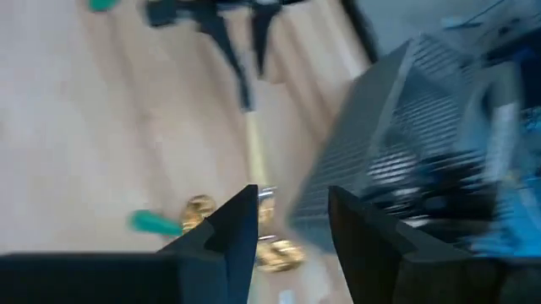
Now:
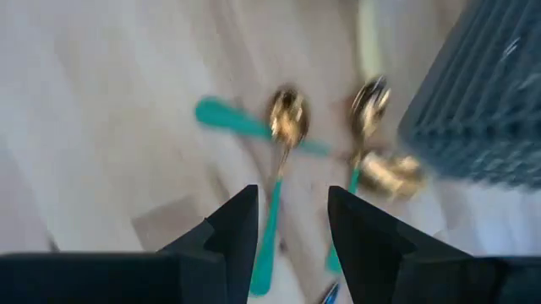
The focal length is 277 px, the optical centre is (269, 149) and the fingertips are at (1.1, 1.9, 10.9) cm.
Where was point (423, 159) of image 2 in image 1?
[305, 240]
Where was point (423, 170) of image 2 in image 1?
[305, 249]
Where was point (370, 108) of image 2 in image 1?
[263, 207]
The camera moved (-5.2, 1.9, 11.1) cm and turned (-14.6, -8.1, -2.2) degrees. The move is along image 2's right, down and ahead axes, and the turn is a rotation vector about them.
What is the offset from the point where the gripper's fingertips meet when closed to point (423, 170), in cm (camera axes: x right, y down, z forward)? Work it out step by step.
Match in image 1: (305, 249)
Lens distortion: small
With the camera's turn undone = (305, 249) rotated by (14.6, 8.1, 2.2) degrees = (340, 178)
Disparity in x = 340 - 423 = -83 px
Pixels from centre = 340 - 269 = 71 px
Depth = (focal length × move right - pixels from centre × move ahead) / disparity = (277 × (-5.2) - 71 × 11.1) / (-83) = (-1440.4 - 788.1) / (-83) = -2228.5 / (-83) = 26.8 cm
Right of the camera ≈ 15.1 cm
Down from the camera ≈ 2.0 cm
From the fingertips = (right, down, depth) - fingertips = (15.1, 2.0, 26.8) - (1.1, 1.9, 10.9) = (14.0, 0.1, 15.9) cm
Would the fingertips close on that exact spot? no
